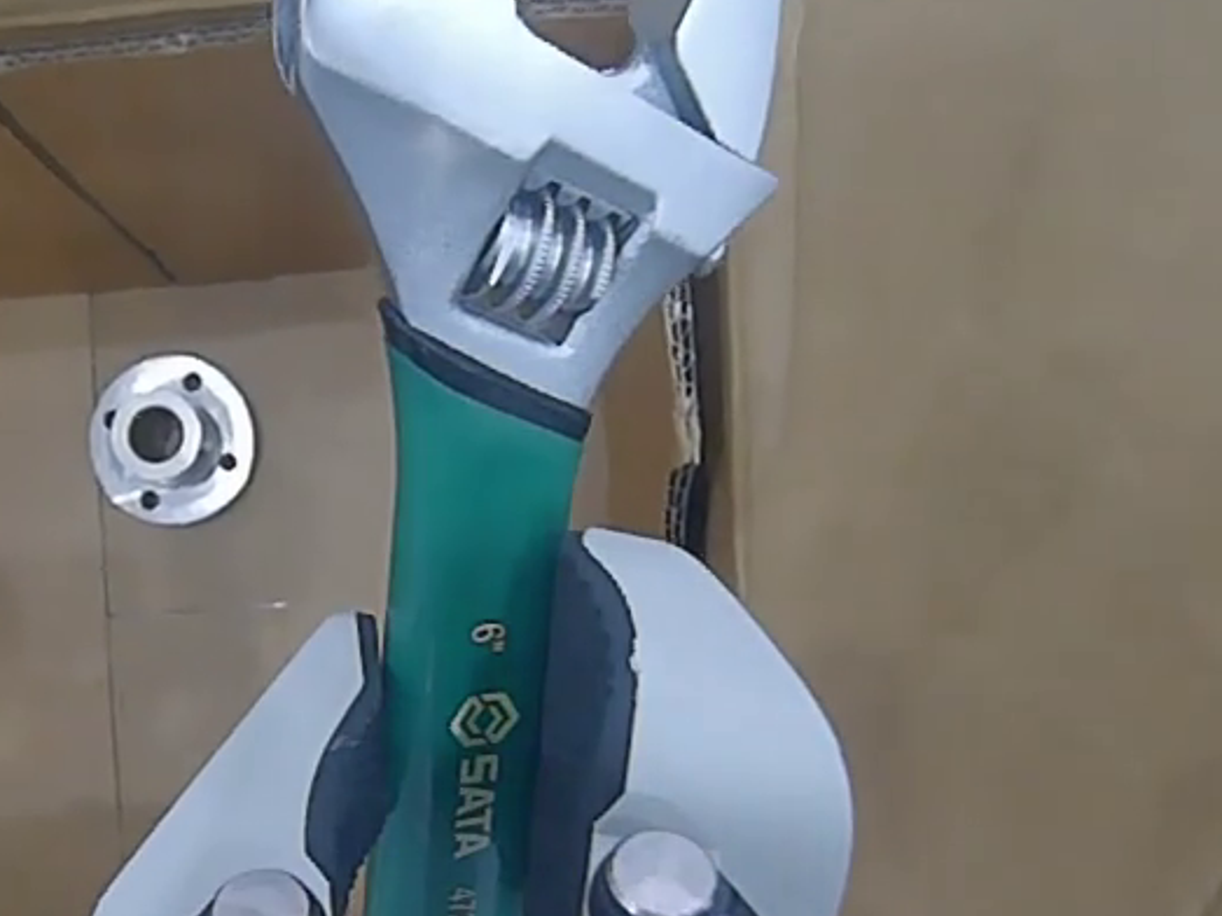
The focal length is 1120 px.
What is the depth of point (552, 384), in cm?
10.4
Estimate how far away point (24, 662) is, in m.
0.383
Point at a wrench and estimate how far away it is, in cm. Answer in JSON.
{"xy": [531, 190], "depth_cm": 9.5}
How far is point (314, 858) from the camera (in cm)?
9.6
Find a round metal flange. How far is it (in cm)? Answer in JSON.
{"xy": [169, 431], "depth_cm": 37.2}
